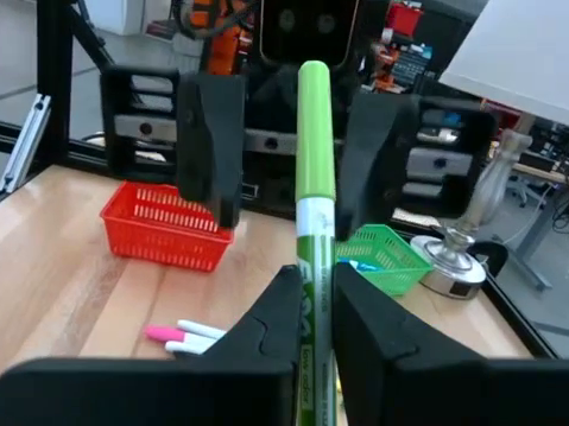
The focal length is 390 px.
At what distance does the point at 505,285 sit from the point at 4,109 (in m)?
3.635

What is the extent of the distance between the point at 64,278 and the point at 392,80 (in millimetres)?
2172

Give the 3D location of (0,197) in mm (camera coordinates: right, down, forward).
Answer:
(-368, -20, 480)

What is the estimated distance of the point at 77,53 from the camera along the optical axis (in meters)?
0.532

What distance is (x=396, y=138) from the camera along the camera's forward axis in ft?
0.541

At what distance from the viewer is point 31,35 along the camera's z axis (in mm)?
4243

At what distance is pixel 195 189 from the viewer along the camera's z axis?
6.86 inches

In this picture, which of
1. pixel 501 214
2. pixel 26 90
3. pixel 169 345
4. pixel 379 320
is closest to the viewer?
pixel 379 320

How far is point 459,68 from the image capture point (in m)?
0.508

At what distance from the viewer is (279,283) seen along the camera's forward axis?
9.2cm

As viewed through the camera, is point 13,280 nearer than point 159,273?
Yes

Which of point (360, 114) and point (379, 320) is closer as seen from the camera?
point (379, 320)

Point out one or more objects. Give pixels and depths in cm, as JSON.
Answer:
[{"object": "green marker", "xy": [314, 177], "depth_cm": 10.4}]

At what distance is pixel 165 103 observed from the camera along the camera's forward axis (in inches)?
7.37

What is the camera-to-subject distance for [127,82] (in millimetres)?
180

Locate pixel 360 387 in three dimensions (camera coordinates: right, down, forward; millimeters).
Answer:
(15, 34, 74)

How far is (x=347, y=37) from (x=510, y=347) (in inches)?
19.90

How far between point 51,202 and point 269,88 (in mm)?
446
